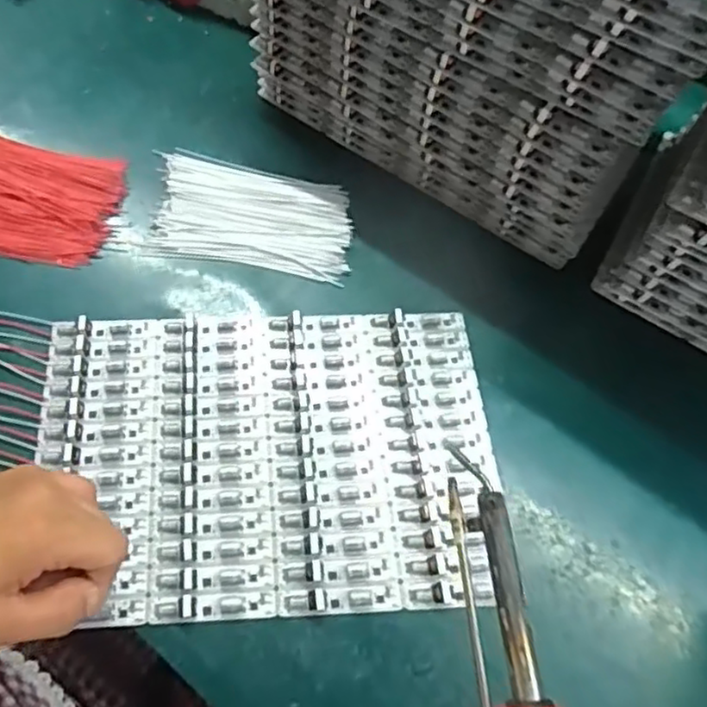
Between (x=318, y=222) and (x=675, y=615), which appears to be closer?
(x=675, y=615)

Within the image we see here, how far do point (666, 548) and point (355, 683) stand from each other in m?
0.22

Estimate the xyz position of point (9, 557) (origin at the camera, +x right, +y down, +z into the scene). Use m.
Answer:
(-0.161, 0.094, 0.307)

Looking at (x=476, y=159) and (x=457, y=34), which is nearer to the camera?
(x=457, y=34)

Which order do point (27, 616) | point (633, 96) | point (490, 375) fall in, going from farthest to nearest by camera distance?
point (490, 375)
point (633, 96)
point (27, 616)

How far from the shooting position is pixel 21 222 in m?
0.47

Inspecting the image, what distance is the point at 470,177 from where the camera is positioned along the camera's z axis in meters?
0.51

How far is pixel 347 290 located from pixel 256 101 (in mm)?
210

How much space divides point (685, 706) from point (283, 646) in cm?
23.3

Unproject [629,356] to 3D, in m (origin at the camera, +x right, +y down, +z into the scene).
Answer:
(0.202, -0.002, 0.528)

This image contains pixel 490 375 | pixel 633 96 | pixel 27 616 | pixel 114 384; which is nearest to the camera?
pixel 27 616

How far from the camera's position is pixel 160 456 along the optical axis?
0.43 meters

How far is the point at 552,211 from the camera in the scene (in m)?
0.49

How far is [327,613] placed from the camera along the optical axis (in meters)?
0.42

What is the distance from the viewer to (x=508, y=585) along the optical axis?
33.0cm

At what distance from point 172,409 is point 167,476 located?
4.4 centimetres

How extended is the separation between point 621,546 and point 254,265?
0.31 m

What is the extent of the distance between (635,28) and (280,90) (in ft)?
0.94

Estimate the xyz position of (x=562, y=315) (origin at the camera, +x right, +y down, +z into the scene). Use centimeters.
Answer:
(15.8, -3.3, 53.5)

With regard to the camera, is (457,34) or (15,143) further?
(15,143)

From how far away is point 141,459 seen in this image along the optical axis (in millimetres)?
430

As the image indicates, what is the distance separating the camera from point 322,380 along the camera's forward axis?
0.47 metres

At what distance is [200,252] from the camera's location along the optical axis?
498 mm
